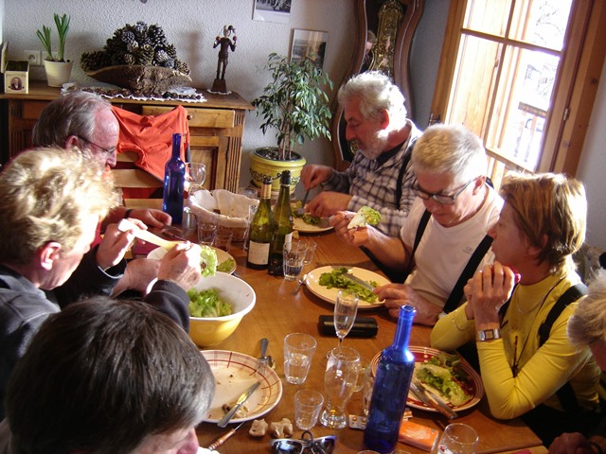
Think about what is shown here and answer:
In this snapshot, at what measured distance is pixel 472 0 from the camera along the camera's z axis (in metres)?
3.82

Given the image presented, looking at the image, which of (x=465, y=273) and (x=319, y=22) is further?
(x=319, y=22)

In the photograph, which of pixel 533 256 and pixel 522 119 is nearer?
pixel 533 256

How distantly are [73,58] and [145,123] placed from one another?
112 cm

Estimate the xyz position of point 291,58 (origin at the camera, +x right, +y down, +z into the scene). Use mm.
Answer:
(-86, -1233, 4473)

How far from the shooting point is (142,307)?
855 millimetres

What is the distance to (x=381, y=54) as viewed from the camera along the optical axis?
171 inches

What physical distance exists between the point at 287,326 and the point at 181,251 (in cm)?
39

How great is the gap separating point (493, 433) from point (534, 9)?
8.26 ft

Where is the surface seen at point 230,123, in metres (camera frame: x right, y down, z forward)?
(-0.47, -0.68, 4.00)

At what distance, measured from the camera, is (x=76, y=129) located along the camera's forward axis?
2.20 m

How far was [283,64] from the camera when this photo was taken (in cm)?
426

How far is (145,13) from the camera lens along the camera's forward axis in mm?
4062

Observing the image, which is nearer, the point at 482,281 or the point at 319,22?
the point at 482,281

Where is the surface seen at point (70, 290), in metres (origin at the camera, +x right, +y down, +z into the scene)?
(-0.67, 0.19, 1.78)

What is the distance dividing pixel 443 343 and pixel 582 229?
501 millimetres

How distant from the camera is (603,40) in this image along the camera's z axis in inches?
104

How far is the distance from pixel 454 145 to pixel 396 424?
107cm

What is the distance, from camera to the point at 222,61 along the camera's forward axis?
4.16 metres

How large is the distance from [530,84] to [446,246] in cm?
143

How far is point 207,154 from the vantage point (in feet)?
13.4

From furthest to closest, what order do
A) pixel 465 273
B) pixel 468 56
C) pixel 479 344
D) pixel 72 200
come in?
pixel 468 56
pixel 465 273
pixel 479 344
pixel 72 200

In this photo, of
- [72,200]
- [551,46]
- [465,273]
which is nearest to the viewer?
[72,200]
